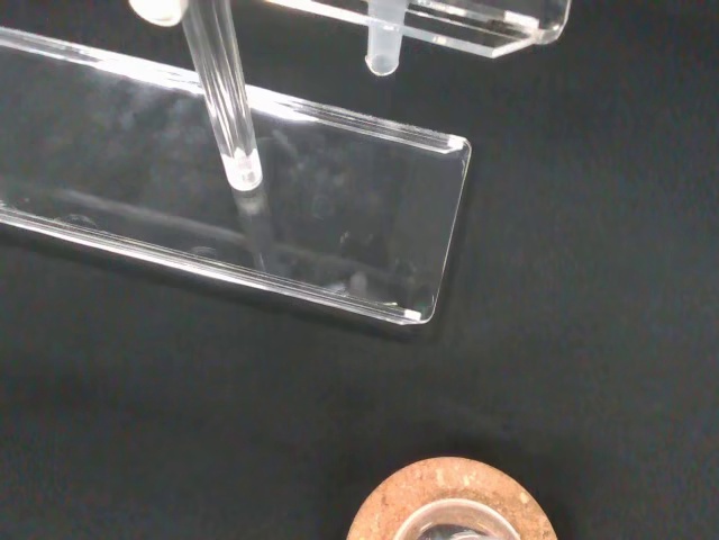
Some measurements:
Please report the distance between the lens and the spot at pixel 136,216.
309 mm, roughly.
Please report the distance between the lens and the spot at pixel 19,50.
338 mm, roughly.
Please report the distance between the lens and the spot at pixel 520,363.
295 mm, roughly.
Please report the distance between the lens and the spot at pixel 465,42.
145 mm, roughly.
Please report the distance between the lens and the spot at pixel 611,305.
307 mm, roughly.
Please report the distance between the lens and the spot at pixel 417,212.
316 mm, roughly.
